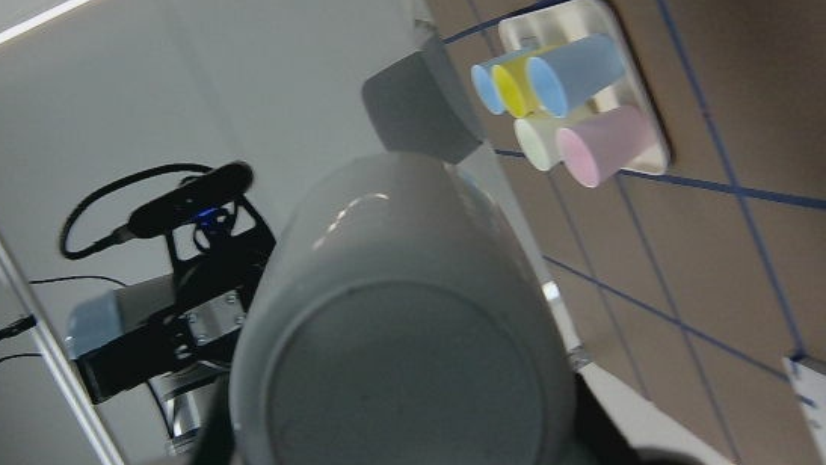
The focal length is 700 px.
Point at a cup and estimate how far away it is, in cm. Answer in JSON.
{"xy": [603, 142], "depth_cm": 75.8}
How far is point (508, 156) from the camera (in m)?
1.35
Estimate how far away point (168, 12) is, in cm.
236.7
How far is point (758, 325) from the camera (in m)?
0.77
